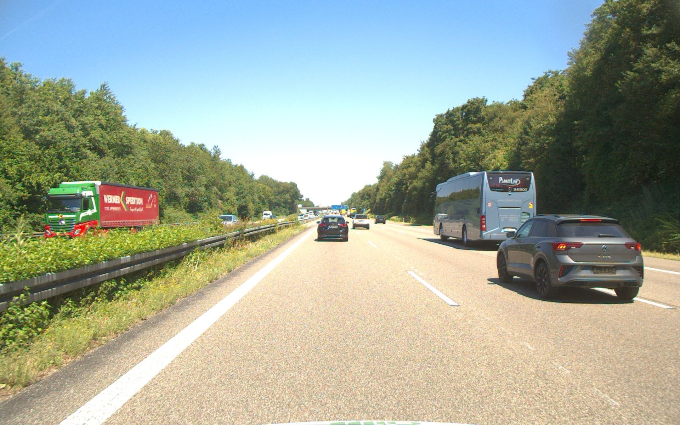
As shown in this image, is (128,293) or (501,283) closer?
(128,293)

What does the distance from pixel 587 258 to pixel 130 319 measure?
7002 mm

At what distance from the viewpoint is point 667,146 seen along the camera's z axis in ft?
99.9

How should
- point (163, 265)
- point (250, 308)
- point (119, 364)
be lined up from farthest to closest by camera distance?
point (163, 265)
point (250, 308)
point (119, 364)

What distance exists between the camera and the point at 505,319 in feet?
27.7

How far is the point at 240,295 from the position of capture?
35.3ft

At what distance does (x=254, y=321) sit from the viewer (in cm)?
833

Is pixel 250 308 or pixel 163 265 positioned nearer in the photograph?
pixel 250 308

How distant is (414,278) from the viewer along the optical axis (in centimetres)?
1375

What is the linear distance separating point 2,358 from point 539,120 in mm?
43990

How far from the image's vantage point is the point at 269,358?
608 centimetres

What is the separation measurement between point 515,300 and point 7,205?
45289mm

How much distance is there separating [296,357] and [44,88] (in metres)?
71.4

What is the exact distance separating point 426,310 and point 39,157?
55.5 meters

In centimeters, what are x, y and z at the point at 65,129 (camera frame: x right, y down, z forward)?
(-3047, -826, 6225)

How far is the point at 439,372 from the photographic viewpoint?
5.56 m

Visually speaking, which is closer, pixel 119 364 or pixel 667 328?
pixel 119 364

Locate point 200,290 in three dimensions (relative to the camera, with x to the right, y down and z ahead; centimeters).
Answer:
(-296, 158, 1166)

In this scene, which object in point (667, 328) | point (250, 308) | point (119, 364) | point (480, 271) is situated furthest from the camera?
point (480, 271)

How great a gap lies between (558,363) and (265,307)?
4.98 m

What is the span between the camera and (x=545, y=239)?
11.2 metres

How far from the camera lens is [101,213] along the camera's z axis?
39869 mm

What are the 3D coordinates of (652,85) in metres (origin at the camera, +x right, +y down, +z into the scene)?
(16.65, -6.36, 31.02)
